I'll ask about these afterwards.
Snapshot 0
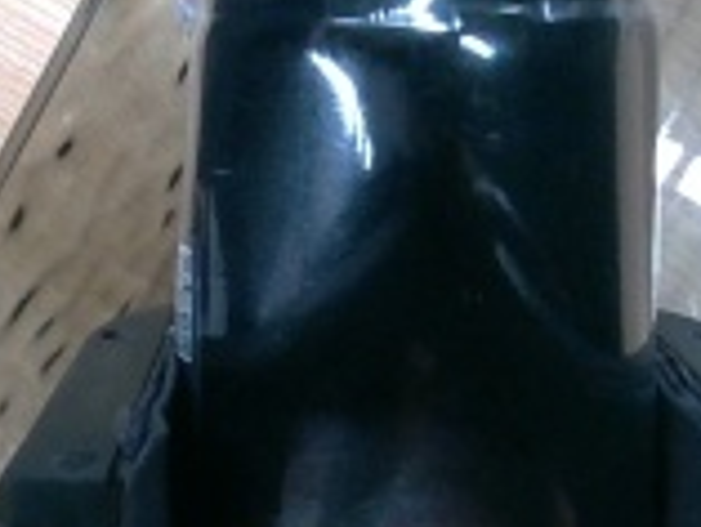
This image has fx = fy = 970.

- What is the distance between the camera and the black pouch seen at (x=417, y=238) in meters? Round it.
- About 0.08 m.
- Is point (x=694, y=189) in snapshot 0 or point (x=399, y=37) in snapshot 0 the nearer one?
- Point (x=399, y=37) in snapshot 0.
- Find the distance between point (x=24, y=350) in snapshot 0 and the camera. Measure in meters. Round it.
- About 0.21 m.
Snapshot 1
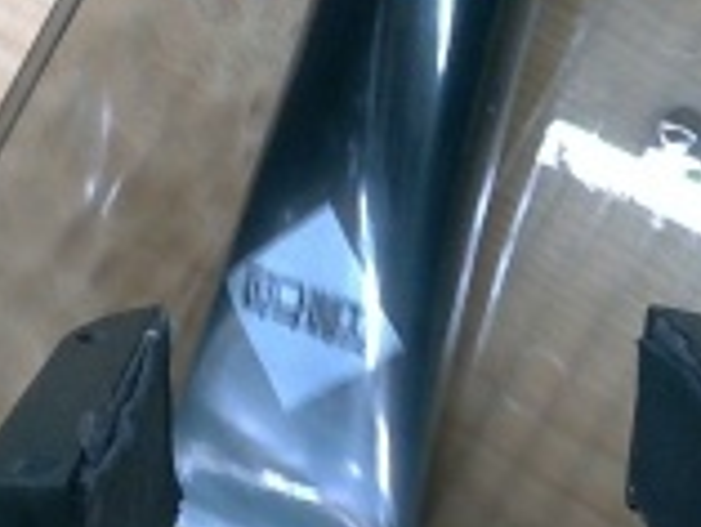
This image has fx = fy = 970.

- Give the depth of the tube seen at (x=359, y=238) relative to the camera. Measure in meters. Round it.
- About 0.17 m.
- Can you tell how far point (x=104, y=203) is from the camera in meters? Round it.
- About 0.19 m.
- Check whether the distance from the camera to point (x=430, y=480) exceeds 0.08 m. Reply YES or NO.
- YES.
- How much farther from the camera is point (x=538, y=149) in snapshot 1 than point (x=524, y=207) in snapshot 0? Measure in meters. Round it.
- 0.12 m.
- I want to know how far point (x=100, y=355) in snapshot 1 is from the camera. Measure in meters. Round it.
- About 0.09 m.
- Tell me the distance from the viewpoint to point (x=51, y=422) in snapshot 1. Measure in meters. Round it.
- About 0.08 m.
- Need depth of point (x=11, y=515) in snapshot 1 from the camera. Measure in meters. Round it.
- About 0.07 m.
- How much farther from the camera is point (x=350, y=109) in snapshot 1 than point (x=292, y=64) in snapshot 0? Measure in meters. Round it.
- 0.10 m.
